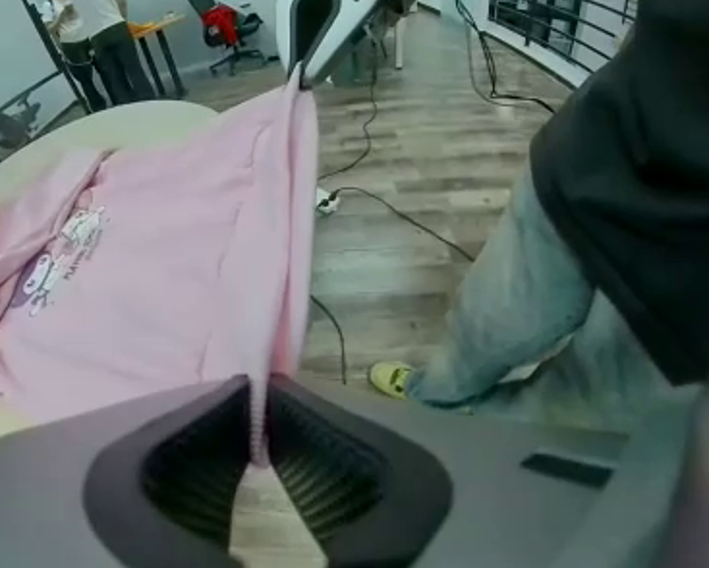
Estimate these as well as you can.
Estimate the distance from the camera to the point at (225, 20). (Unit: cm) Leave out the unit.
179.7

Estimate the distance from the camera to the point at (391, 323). (Unit: cm) Leave out the unit.
101.3

Estimate the distance from the camera to the point at (151, 28). (Unit: cm) Leave out the unit.
137.0

Estimate the distance from the camera to the point at (456, 29). (Unit: cm) Leave out the unit.
274.4

Estimate the distance from the camera to the point at (339, 296). (Unit: cm) Leave out the unit.
105.9

Estimate the distance from the camera to the point at (116, 143). (Unit: cm) Leave out the unit.
33.2

the point at (296, 39) further than 10 centimeters from cam
Return a boolean.
True

